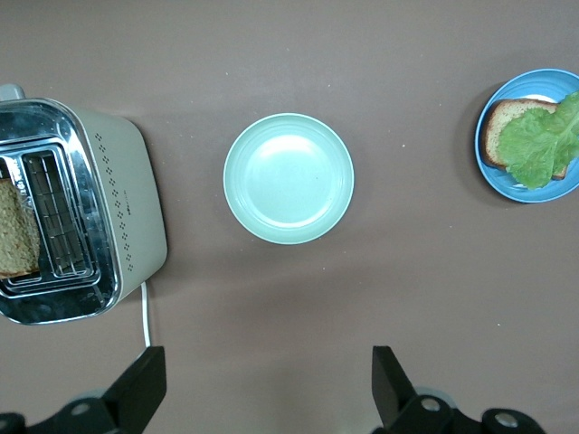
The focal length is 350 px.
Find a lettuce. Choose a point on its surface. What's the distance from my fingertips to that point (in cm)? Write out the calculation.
Where the fingertips would meet: at (270, 353), depth ≈ 16.4 cm
Lettuce: at (537, 146), depth ≈ 50.4 cm
Forward = object depth − fingertip depth = 50.4 − 16.4 = 34.0 cm
Right of the fingertips ≈ 36.6 cm
Down from the fingertips ≈ -17.0 cm
Total distance = √(forward² + right² + down²) = √(34.0² + 36.6² + (-17.0)²) = 52.8 cm
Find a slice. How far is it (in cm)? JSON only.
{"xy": [505, 110], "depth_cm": 52.3}
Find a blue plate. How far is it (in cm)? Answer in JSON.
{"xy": [549, 85], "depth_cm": 53.3}
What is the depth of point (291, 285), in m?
0.590
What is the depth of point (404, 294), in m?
0.595
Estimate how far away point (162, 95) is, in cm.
53.5
